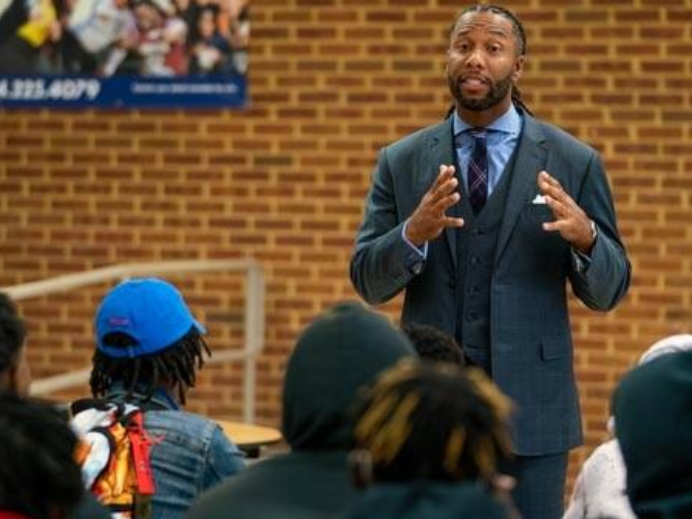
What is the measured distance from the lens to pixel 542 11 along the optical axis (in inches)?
652

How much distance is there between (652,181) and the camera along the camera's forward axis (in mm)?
16467

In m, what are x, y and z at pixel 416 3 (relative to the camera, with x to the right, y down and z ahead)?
(0.34, -1.23, 16.83)

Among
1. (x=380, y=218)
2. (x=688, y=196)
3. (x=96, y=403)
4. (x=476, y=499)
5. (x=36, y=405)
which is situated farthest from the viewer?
(x=688, y=196)

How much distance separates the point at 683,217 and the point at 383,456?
1221 centimetres

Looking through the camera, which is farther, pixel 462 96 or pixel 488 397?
pixel 462 96

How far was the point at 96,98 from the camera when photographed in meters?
17.4

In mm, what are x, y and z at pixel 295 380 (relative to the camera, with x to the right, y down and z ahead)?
(-76, 183, 5254)

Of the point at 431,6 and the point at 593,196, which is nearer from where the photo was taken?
the point at 593,196

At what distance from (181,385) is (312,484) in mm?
2841

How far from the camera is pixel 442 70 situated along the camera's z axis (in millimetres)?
16819

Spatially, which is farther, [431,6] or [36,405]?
[431,6]

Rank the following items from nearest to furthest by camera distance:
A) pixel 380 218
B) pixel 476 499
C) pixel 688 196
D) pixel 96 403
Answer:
pixel 476 499 → pixel 96 403 → pixel 380 218 → pixel 688 196

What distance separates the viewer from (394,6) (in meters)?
16.9

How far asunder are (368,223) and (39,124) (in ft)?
27.9

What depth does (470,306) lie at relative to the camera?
346 inches

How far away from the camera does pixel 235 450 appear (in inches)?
306

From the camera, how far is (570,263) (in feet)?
29.0

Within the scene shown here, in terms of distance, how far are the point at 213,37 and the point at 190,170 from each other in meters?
0.68

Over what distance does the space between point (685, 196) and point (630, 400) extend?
35.9ft

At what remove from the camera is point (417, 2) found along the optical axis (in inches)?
663

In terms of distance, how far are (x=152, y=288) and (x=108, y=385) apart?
27cm

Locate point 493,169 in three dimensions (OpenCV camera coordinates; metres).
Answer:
(0.38, -0.23, 8.97)
